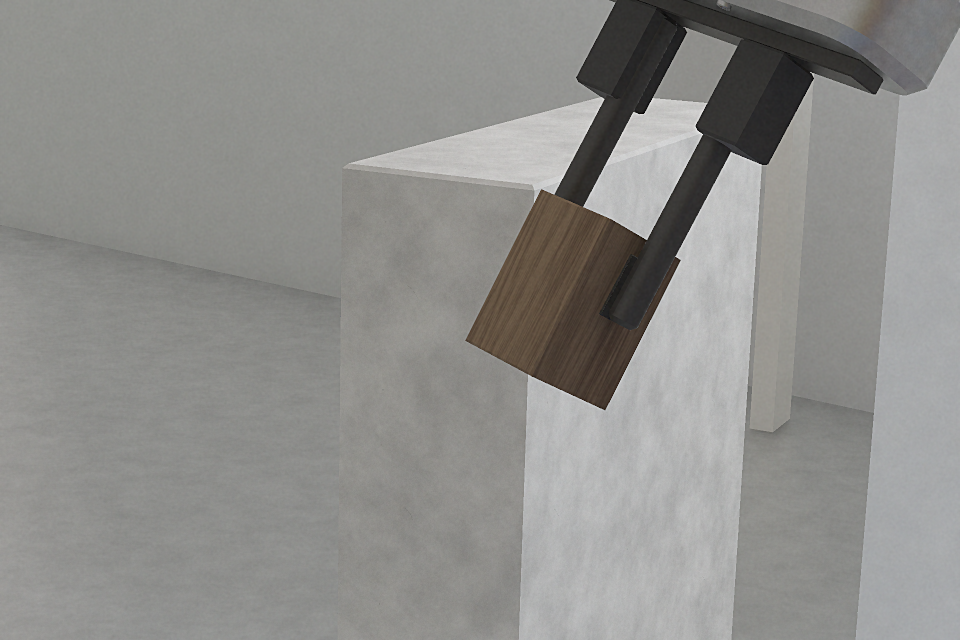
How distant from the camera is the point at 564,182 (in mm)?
662

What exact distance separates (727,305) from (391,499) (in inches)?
20.90

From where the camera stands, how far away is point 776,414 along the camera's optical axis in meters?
3.879

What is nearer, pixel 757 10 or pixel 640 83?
pixel 757 10

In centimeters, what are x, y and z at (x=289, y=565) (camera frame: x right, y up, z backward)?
(-30.8, -39.8, -311.0)

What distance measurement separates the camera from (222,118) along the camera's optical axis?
5043 mm

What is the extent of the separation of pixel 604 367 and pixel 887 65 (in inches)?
5.39

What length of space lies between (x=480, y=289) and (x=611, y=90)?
3.254 feet

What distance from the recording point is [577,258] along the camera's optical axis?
62.7 cm

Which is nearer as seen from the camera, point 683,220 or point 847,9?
point 847,9

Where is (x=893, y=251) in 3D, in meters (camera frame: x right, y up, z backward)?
(0.468, 0.077, -2.171)

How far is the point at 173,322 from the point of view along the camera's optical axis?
461.5cm

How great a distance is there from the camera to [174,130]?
5.160 metres

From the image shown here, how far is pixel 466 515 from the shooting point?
1.699 m

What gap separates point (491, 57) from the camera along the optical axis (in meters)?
4.477

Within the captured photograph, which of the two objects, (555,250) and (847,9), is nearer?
(847,9)

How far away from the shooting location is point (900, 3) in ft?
1.913

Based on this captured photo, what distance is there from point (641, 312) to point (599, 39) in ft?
0.336

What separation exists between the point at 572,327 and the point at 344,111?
420.1 centimetres

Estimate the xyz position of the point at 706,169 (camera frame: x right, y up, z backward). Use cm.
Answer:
(7.4, 4.9, -62.7)

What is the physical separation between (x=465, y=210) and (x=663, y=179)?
0.990 ft
